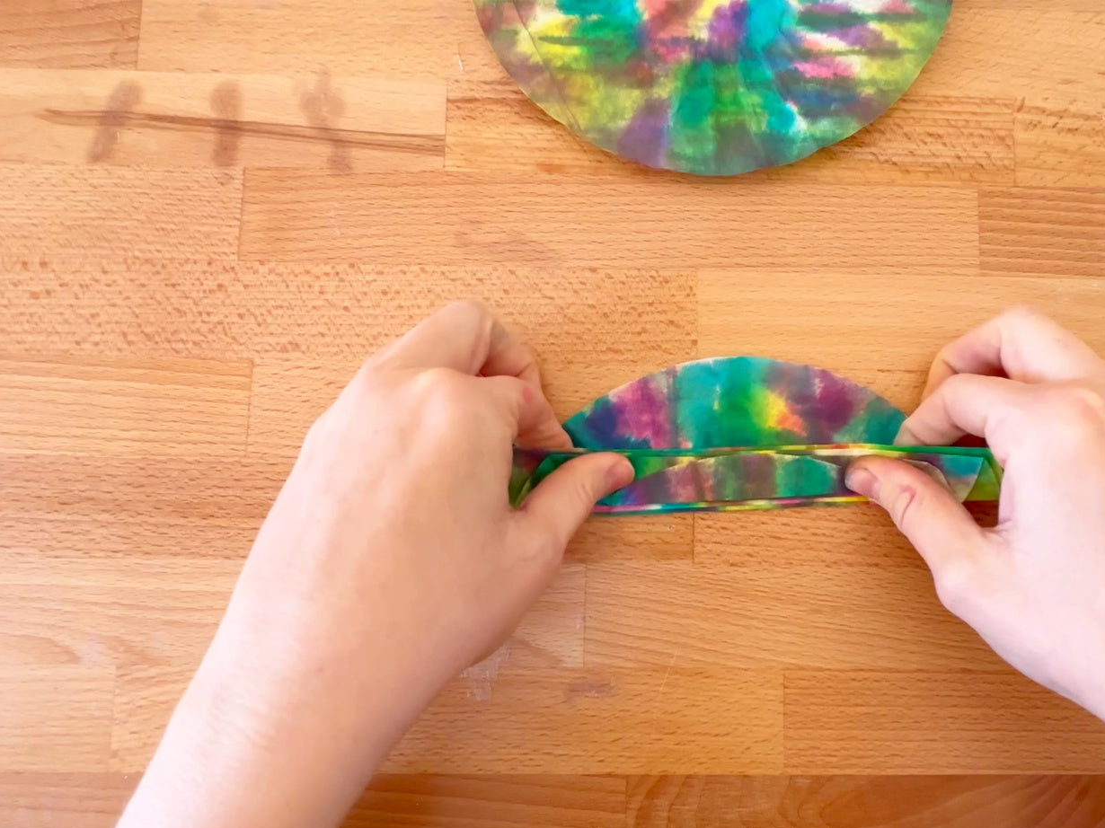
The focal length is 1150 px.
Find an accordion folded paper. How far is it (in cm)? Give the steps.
Pixel: (745, 438)
Endpoints: (518, 450), (991, 458)
Size in the image = sqrt((991 - 518)**2 + (458 - 450)**2) = 473 px
Actual size ~ 19.5 cm
Distance from the camera = focal length * actual size / size in the image = 1150 * 19.5 / 473 = 47.4 cm
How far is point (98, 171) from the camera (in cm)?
48.2
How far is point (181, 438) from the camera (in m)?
0.468
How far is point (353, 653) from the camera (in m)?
0.371
